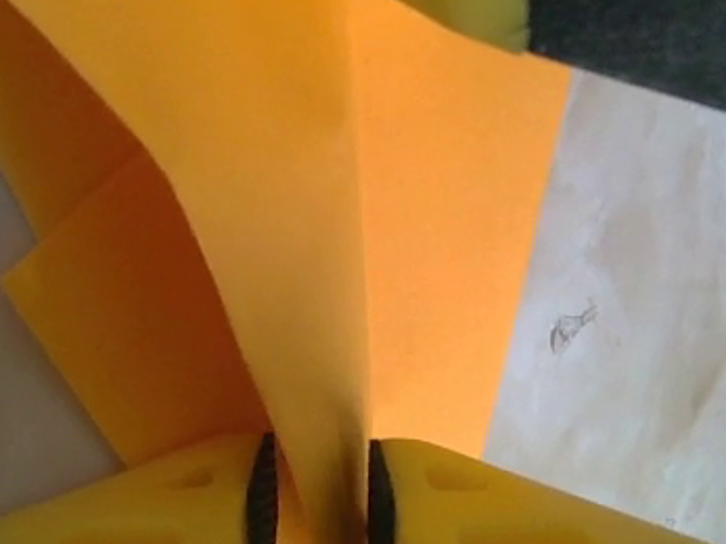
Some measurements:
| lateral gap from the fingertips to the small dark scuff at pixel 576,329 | right 0.044 metres |
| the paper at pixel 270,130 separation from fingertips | 0.040 metres |
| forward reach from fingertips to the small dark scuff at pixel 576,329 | 0.047 metres |
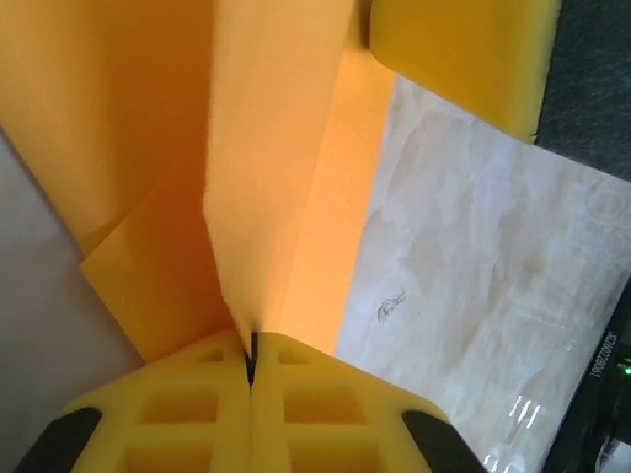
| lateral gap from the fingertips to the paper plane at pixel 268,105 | right 0.003 metres |
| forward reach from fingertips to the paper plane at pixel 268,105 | 0.020 metres |
